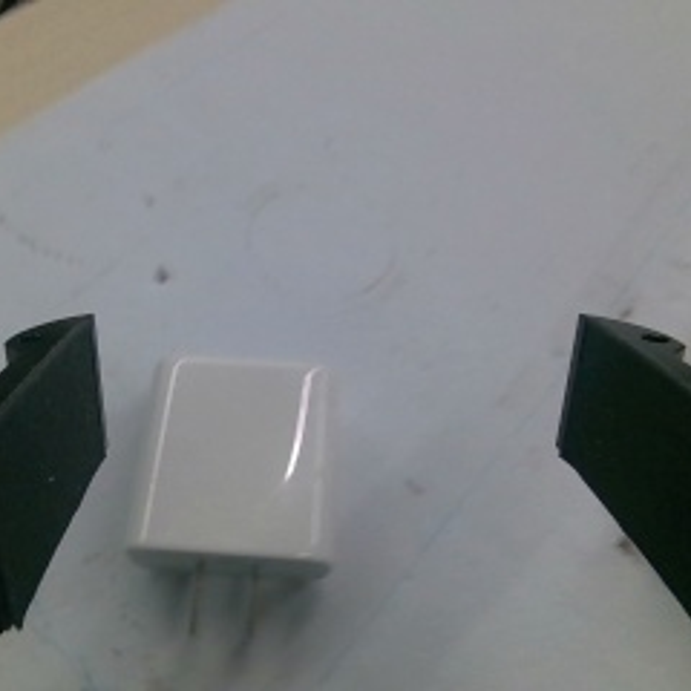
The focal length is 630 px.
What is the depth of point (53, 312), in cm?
17.6
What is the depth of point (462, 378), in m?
0.171
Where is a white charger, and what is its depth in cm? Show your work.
Location: (231, 516)
Edges: (230, 361), (230, 571)
Span in the image = 571 - 361 = 210 px
Physical span ~ 4.9 cm
Depth = focal length * physical span / span in the image = 630 * 4.9 / 210 = 14.7 cm
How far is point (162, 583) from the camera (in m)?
0.141
